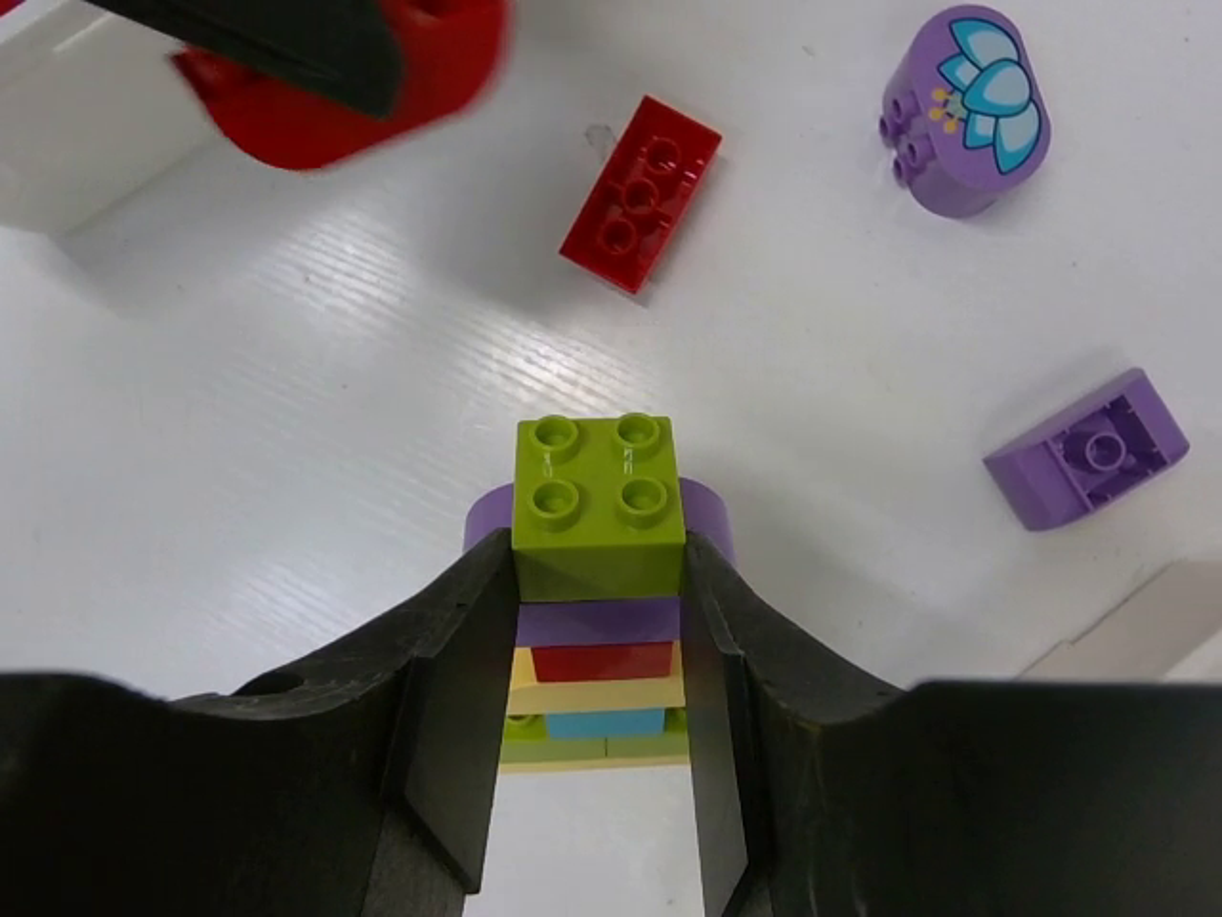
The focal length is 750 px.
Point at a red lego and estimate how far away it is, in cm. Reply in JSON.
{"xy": [625, 224], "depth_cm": 26.5}
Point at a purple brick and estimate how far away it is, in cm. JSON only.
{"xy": [1117, 438], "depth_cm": 25.6}
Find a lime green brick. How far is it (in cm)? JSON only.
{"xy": [600, 533], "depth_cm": 13.7}
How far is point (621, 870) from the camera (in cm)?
29.2
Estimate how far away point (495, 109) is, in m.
0.288
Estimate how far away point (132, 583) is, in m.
0.302
